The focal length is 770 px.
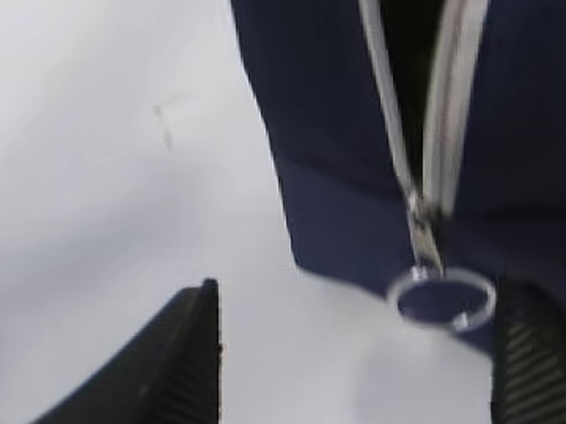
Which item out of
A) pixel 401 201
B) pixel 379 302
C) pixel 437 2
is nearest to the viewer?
pixel 437 2

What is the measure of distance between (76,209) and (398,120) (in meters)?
0.216

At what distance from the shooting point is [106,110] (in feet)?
1.258

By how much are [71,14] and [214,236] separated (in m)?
0.192

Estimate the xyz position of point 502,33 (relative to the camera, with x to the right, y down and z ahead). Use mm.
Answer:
(40, -33, 138)

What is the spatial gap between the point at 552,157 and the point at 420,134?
2.9 centimetres

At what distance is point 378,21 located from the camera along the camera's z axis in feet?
0.485

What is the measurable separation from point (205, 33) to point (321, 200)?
0.210 m

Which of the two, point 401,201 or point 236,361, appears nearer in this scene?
point 401,201

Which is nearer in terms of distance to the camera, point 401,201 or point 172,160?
point 401,201

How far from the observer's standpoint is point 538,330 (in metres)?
0.097

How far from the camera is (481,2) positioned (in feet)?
0.445

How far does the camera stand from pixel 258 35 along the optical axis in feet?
0.559

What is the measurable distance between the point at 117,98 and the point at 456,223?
242mm

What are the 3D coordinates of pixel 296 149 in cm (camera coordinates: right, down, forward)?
(0.3, -1.6, 20.2)

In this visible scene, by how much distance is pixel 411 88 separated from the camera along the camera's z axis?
6.33 inches

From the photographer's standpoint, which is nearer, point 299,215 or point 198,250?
point 299,215

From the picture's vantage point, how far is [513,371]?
10.5 cm

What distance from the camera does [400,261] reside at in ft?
0.731

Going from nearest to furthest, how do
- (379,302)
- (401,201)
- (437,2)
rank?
(437,2), (401,201), (379,302)

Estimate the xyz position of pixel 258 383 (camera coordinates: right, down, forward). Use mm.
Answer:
(-8, 60, 276)

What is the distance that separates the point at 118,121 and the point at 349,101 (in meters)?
0.225

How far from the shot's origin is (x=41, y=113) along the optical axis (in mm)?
394
